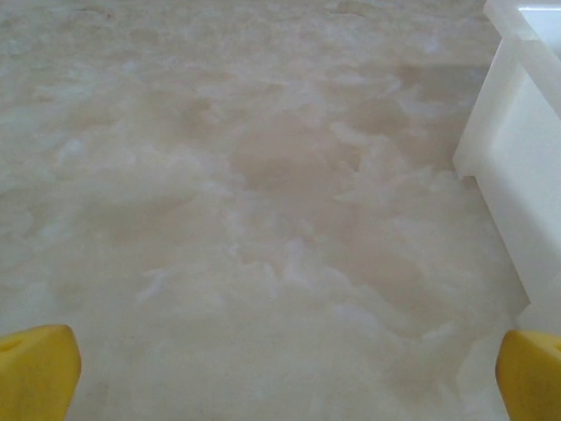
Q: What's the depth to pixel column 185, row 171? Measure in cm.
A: 22.4
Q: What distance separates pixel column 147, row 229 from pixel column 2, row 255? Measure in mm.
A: 63
